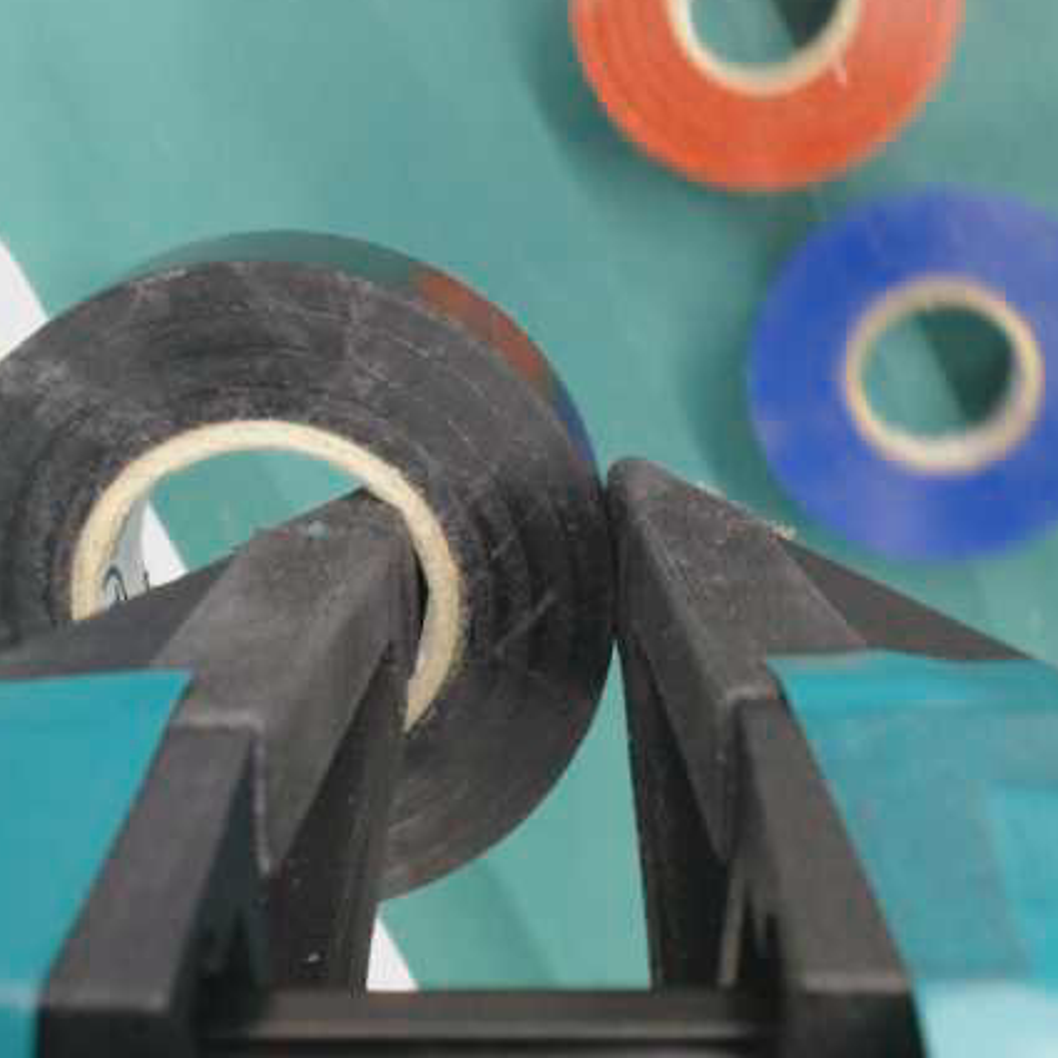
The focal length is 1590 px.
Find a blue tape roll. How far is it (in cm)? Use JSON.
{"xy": [907, 496], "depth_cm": 31.7}
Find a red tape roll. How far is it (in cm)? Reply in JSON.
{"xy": [780, 125], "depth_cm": 31.1}
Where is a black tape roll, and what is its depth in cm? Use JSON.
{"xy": [337, 342], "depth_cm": 13.6}
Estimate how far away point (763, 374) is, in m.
0.319
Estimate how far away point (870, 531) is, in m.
0.320
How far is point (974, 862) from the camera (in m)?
0.071
